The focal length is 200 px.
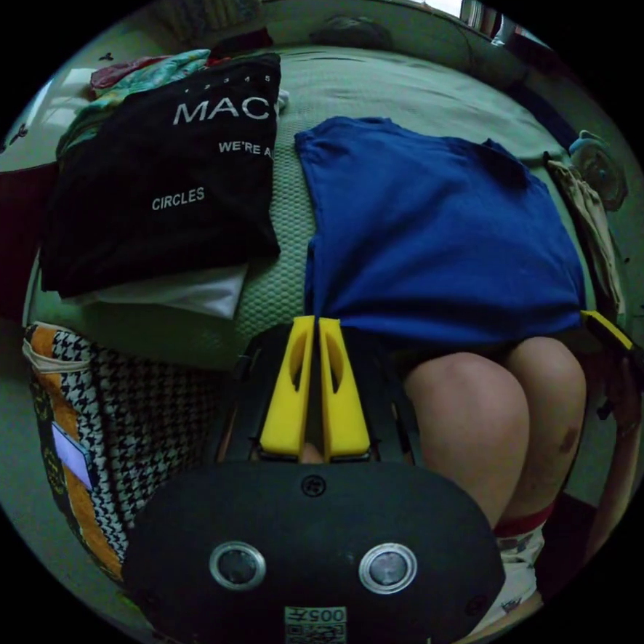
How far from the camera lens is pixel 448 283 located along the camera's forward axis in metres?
0.224

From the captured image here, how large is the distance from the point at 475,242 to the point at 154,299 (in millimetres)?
450

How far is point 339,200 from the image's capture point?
23.9 centimetres

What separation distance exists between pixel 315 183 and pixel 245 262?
5.76 inches

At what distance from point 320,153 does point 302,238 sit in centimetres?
14.4

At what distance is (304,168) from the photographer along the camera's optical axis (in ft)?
0.815

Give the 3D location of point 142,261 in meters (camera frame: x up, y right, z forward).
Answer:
(0.078, -0.219, 0.184)

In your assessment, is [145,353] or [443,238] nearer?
[443,238]

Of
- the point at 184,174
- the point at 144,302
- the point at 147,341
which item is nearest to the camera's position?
the point at 184,174

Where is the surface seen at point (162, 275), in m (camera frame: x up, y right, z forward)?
(0.061, -0.202, 0.207)

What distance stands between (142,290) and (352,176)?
1.087ft

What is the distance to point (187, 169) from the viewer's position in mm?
180

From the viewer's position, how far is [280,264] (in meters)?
0.252

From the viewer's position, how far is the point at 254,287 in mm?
250

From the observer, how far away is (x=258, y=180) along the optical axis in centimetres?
22.6

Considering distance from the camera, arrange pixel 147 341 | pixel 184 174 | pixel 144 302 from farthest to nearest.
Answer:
pixel 147 341 → pixel 144 302 → pixel 184 174

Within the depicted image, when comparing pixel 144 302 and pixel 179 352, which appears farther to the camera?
pixel 179 352

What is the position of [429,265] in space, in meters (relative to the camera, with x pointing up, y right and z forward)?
(0.071, 0.135, 0.229)

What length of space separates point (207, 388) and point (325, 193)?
701 millimetres

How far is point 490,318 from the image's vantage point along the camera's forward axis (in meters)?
0.219

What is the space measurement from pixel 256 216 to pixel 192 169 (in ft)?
0.362

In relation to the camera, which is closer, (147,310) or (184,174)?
(184,174)

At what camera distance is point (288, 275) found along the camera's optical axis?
0.821ft
